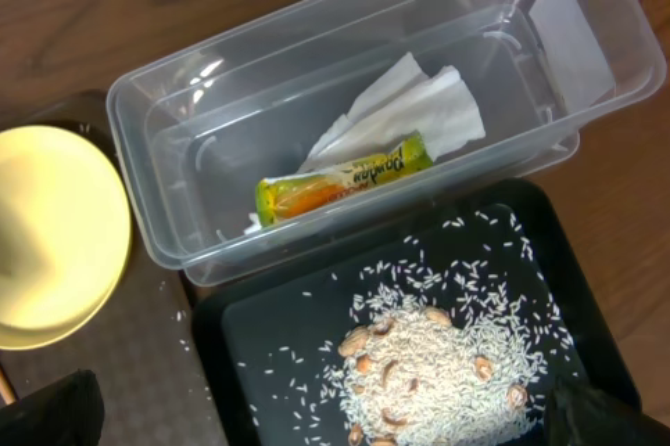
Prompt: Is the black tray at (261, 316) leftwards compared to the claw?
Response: yes

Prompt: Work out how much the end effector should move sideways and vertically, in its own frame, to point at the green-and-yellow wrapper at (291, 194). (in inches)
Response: It's 0.8 inches left and 1.2 inches down in the gripper's frame.

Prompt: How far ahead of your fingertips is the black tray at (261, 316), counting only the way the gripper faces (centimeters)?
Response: 22.9 centimeters ahead.

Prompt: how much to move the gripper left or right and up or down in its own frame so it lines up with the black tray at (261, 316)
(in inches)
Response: The in-plane displacement from the gripper axis to the black tray at (261, 316) amounts to 1.8 inches left and 5.0 inches down.

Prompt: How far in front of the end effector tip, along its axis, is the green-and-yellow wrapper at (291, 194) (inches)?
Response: Roughly 9.6 inches ahead of the tips.

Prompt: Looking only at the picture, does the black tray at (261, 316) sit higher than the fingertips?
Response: Yes.

